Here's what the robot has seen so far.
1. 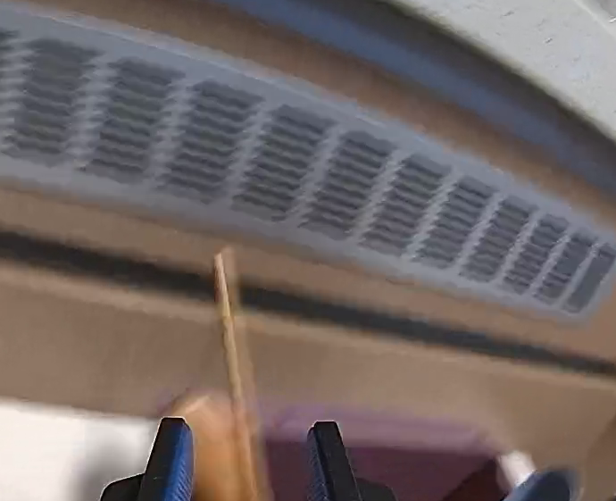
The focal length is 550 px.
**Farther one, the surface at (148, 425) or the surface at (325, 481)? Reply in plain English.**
It would be the surface at (148, 425).

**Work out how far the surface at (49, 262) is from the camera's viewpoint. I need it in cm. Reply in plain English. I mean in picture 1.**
Approximately 25.2 cm.

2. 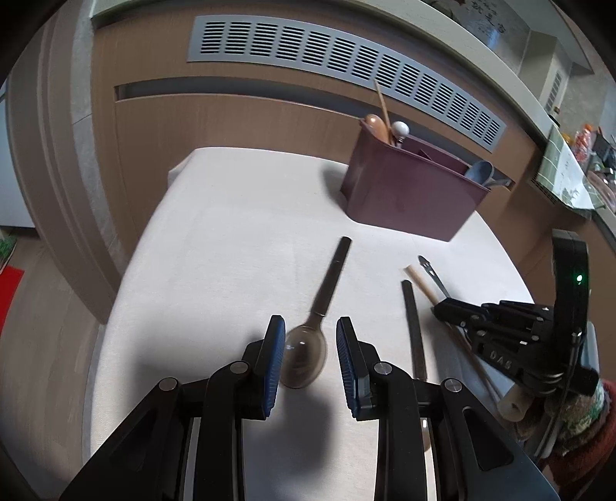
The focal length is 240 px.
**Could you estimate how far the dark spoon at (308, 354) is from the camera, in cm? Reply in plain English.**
Somewhere near 15.6 cm.

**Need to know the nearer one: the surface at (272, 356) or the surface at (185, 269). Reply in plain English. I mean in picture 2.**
The closer one is the surface at (272, 356).

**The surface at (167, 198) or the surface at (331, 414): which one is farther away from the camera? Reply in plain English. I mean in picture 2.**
The surface at (167, 198) lies farther out.

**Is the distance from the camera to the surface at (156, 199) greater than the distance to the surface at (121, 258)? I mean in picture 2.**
No

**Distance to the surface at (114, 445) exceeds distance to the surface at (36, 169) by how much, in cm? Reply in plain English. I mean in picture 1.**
Depth difference is 7.2 cm.

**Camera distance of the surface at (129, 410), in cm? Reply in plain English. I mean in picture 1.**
31.0 cm, roughly.

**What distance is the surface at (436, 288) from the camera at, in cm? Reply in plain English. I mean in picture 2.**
The camera is 23.6 cm from the surface at (436, 288).

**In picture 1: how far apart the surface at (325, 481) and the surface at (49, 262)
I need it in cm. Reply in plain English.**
About 20.8 cm apart.

